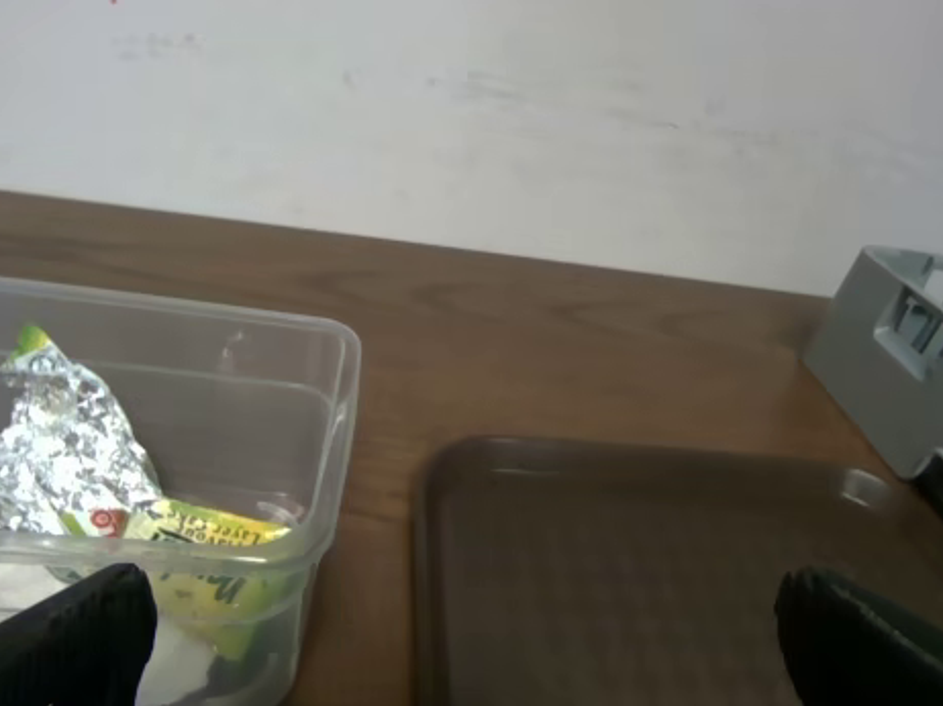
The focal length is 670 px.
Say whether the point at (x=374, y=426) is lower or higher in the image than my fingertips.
higher
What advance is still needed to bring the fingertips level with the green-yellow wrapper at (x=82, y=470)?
5.3 inches
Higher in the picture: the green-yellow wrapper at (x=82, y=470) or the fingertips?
the green-yellow wrapper at (x=82, y=470)
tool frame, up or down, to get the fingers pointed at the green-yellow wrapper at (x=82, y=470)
down
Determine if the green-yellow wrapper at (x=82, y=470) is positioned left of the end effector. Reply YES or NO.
YES
